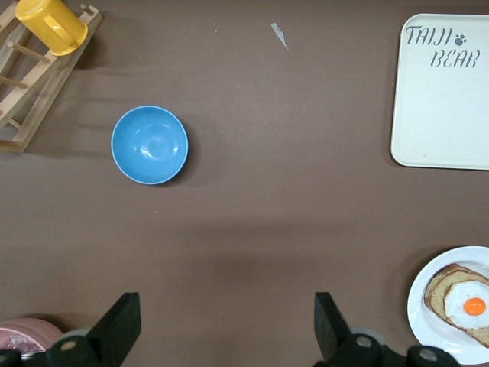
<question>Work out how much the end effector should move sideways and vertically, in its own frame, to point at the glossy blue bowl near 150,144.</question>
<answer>left 16.9 cm, up 10.6 cm</answer>
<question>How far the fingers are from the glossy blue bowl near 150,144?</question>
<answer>44.2 cm</answer>
